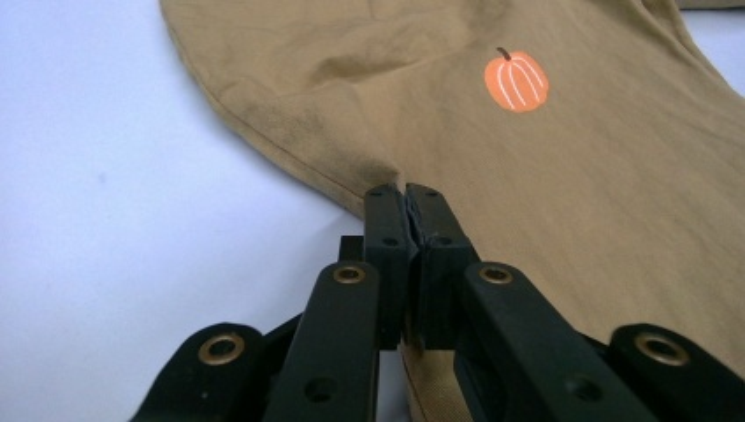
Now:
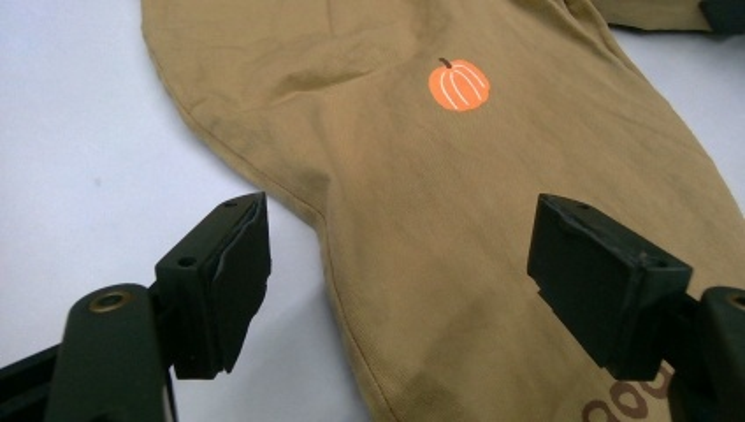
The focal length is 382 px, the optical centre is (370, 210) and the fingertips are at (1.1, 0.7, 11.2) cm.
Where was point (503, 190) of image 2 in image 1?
[564, 204]
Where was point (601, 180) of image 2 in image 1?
[684, 200]
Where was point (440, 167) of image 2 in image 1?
[493, 175]
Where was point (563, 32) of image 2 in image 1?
[634, 27]
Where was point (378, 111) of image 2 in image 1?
[424, 105]
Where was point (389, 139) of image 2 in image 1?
[436, 138]
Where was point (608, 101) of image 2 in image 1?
[686, 111]
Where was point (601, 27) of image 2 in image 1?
[678, 24]
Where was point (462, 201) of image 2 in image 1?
[520, 215]
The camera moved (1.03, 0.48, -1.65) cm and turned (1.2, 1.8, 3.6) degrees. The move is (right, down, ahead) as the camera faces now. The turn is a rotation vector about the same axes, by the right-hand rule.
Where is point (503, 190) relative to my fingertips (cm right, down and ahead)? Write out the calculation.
Match in image 1: (564, 204)
Lens distortion: small
Corrected for the turn = (564, 204) rotated by (-1.2, -1.8, -3.6) degrees = (549, 200)
Parallax in x = 549 - 503 = 46 px
Pixels from centre = 549 - 370 = 179 px
Depth = (focal length × move right - pixels from centre × move ahead) / parallax = (382 × 1.03 - 179 × (-1.65)) / 46 = (393.46 - (-295.35)) / 46 = 688.81 / 46 = 15.0 cm
Right of the camera = (x - centre x) × depth / focal length = (503 - 370) × 15.0 / 382 = 5.2 cm
Down from the camera = (y - centre y) × depth / focal length = (190 - 210) × 15.0 / 382 = -0.8 cm
From the fingertips = (right, down, depth) - fingertips = (5.2, -0.8, 15.0) - (1.1, 0.7, 11.2) = (4.1, -1.5, 3.8) cm
If I closed now, would that point be between the fingertips? no
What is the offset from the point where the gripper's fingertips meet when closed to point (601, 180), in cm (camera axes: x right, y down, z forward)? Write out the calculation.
Match in image 1: (684, 200)
Lens distortion: small
Corrected for the turn = (684, 200) rotated by (-1.2, -1.8, -3.6) degrees = (663, 189)
Parallax in x = 663 - 601 = 62 px
Pixels from centre = 663 - 370 = 293 px
Depth = (focal length × move right - pixels from centre × move ahead) / parallax = (382 × 1.03 - 293 × (-1.65)) / 62 = (393.46 - (-483.45)) / 62 = 876.91 / 62 = 14.1 cm
Right of the camera = (x - centre x) × depth / focal length = (601 - 370) × 14.1 / 382 = 8.5 cm
Down from the camera = (y - centre y) × depth / focal length = (180 - 210) × 14.1 / 382 = -1.1 cm
From the fingertips = (right, down, depth) - fingertips = (8.5, -1.1, 14.1) - (1.1, 0.7, 11.2) = (7.4, -1.8, 2.9) cm
If I closed now, would that point be between the fingertips? no
